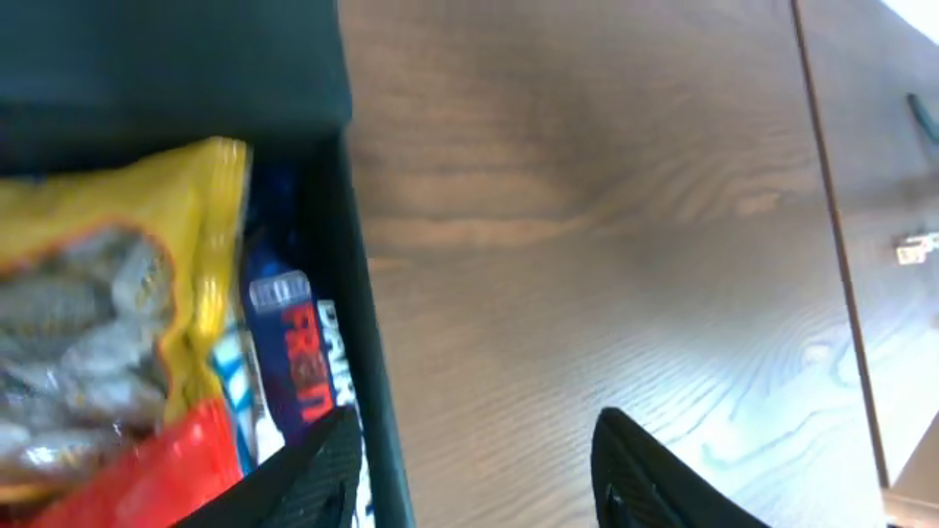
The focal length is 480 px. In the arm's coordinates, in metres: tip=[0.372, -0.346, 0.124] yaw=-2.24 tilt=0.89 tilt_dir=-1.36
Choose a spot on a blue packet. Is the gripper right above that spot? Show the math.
Blue packet: at (294, 365)
Going straight down, the gripper lands at: (274, 389)
Offset right in the image ≈ -0.015 m (as if seen from straight overhead; perspective puts the point's pixel right of the landing spot)
Offset up in the image ≈ 0.011 m
Image right, in the arm's axes = (cos(yaw), sin(yaw)) = (cos(-2.24), sin(-2.24)) = (-0.620, -0.784)
Image up, in the arm's axes = (-sin(yaw), cos(yaw)) = (0.784, -0.620)
Move = offset right × image right + offset up × image up = -0.015 × (-0.620, -0.784) + 0.011 × (0.784, -0.620) = (0.018, 0.005) m
Goal = tip + move = (0.372, -0.346) + (0.018, 0.005) = (0.390, -0.341) m
Length of the move = √(0.018² + 0.005²) = 0.019 m
Lined up (within 0.02 m)? 0.019 < 0.02, so yes
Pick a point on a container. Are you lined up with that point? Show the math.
Container: at (355, 294)
Going straight down, the gripper lands at: (274, 389)
Offset right in the image ≈ 0.002 m
Offset up in the image ≈ 0.033 m
Image right, in the arm's axes = (cos(yaw), sin(yaw)) = (cos(-2.24), sin(-2.24)) = (-0.620, -0.784)
Image up, in the arm's axes = (-sin(yaw), cos(yaw)) = (0.784, -0.620)
Move = offset right × image right + offset up × image up = 0.002 × (-0.620, -0.784) + 0.033 × (0.784, -0.620) = (0.025, -0.022) m
Goal = tip + move = (0.372, -0.346) + (0.025, -0.022) = (0.397, -0.368) m
Length of the move = √(0.025² + (-0.022)²) = 0.033 m
Lined up (within 0.02 m)? 0.033 ≥ 0.02, so no
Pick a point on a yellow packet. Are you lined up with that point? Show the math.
Yellow packet: at (175, 233)
Going straight down, the gripper lands at: (274, 389)
Offset right in the image ≈ -0.049 m
Offset up in the image ≈ 0.046 m
Image right, in the arm's axes = (cos(yaw), sin(yaw)) = (cos(-2.24), sin(-2.24)) = (-0.620, -0.784)
Image up, in the arm's axes = (-sin(yaw), cos(yaw)) = (0.784, -0.620)
Move = offset right × image right + offset up × image up = -0.049 × (-0.620, -0.784) + 0.046 × (0.784, -0.620) = (0.066, 0.010) m
Goal = tip + move = (0.372, -0.346) + (0.066, 0.010) = (0.438, -0.336) m
Length of the move = √(0.066² + 0.010²) = 0.067 m
Lined up (within 0.02 m)? 0.067 ≥ 0.02, so no
